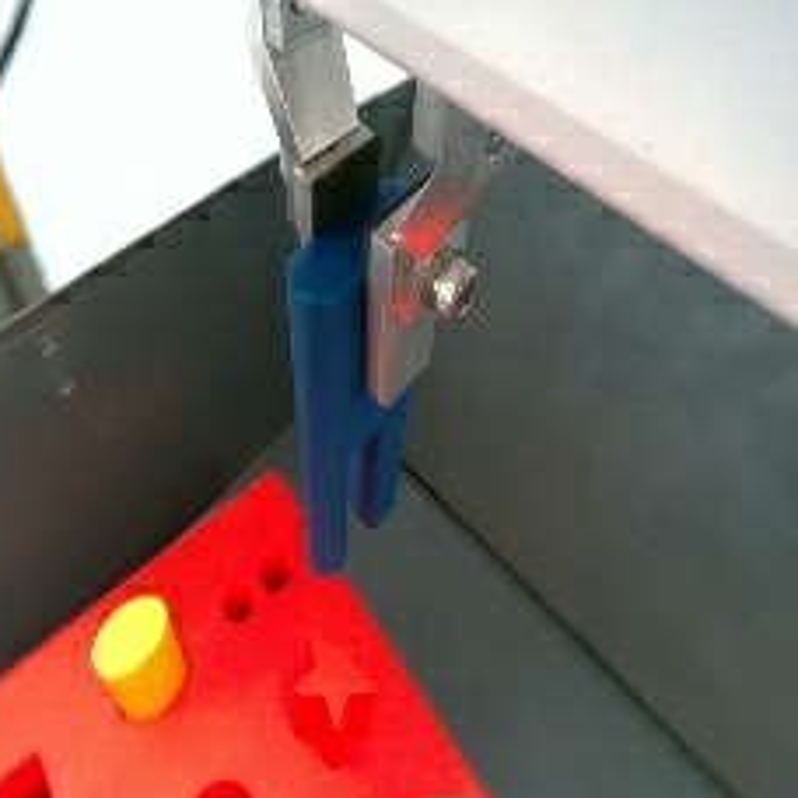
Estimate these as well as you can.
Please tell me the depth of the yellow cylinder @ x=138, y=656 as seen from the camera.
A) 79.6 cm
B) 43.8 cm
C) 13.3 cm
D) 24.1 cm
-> D) 24.1 cm
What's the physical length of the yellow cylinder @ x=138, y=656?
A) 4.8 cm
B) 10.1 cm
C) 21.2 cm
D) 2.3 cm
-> A) 4.8 cm
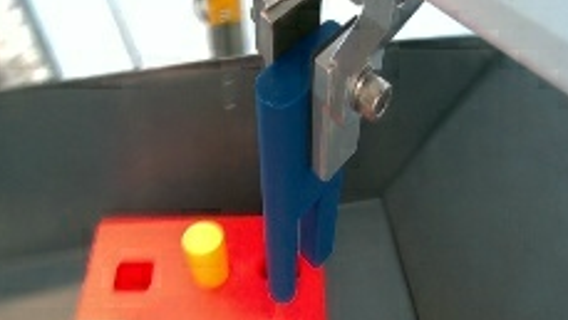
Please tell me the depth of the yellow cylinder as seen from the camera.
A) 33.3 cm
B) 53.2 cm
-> A) 33.3 cm
